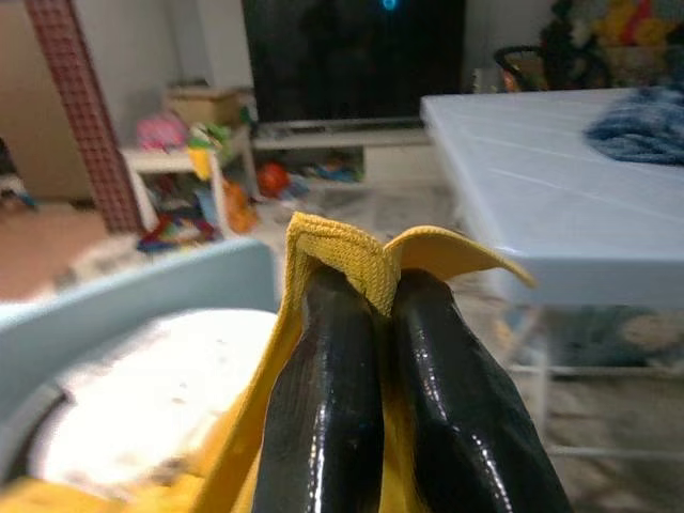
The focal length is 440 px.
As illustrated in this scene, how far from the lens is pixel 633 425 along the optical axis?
1.040m

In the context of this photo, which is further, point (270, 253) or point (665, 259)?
point (270, 253)

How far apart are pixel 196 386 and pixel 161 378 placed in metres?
0.043

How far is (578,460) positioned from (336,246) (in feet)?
3.633

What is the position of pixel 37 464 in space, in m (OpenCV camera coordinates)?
(-0.269, 0.181, 0.380)

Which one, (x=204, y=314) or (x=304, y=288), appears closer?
(x=304, y=288)

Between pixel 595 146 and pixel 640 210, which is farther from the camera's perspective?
pixel 595 146

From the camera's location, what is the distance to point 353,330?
2.59 inches

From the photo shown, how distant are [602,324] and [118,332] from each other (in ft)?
3.768

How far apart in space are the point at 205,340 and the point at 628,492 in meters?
0.920

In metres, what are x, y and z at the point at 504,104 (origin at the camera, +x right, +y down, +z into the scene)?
(0.325, -0.312, 0.890)

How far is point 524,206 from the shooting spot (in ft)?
1.335

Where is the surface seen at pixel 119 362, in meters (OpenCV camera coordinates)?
(-0.253, 0.118, 0.485)

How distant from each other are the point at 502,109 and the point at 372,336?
89.1cm

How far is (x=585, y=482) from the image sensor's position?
0.906m

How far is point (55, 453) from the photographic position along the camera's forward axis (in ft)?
1.266

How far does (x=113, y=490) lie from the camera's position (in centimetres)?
34.9

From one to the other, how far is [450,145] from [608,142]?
0.200 meters

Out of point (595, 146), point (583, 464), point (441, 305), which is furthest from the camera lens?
point (583, 464)

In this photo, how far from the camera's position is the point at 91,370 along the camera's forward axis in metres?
0.483

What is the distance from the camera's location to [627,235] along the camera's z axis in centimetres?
33.5

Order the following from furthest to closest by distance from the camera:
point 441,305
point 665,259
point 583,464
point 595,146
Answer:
point 583,464, point 595,146, point 665,259, point 441,305

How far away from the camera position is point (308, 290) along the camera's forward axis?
80 mm
